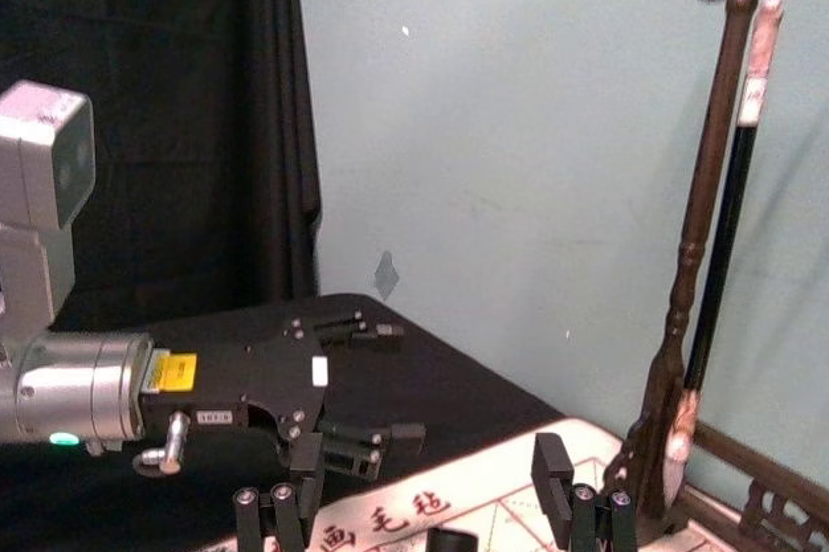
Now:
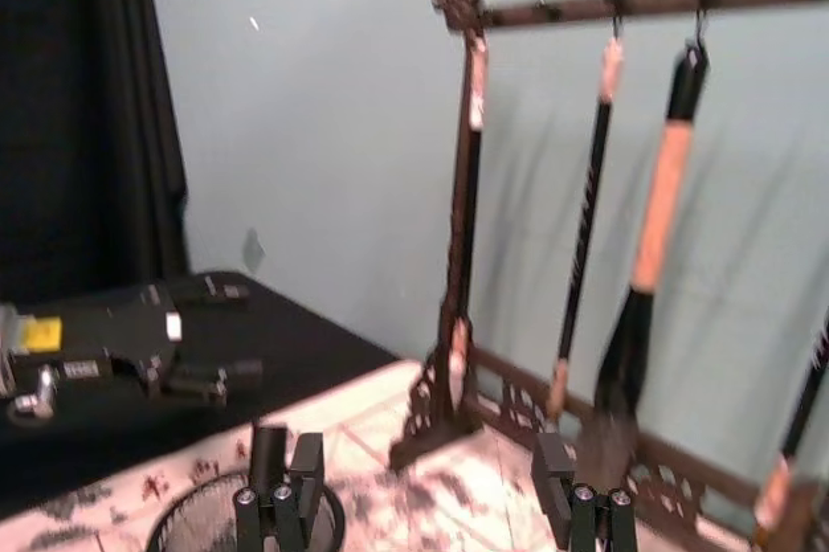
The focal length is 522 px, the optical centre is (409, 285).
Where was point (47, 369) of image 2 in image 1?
[178, 418]
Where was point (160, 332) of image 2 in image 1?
[305, 380]
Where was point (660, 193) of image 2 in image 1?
out of view
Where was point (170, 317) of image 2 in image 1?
[316, 361]
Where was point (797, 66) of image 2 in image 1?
out of view
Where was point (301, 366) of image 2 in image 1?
[445, 413]
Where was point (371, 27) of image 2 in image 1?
[548, 20]
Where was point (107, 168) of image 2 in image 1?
[247, 185]
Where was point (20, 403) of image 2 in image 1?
[146, 454]
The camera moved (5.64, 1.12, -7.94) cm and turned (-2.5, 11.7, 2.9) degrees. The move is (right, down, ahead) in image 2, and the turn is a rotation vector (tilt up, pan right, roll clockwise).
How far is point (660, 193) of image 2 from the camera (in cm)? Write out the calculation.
In image 1: out of view, so can't triangulate
Estimated depth ≈ 25.9 cm
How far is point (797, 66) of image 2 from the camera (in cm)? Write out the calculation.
In image 1: out of view, so can't triangulate
Estimated depth ≈ 31.7 cm
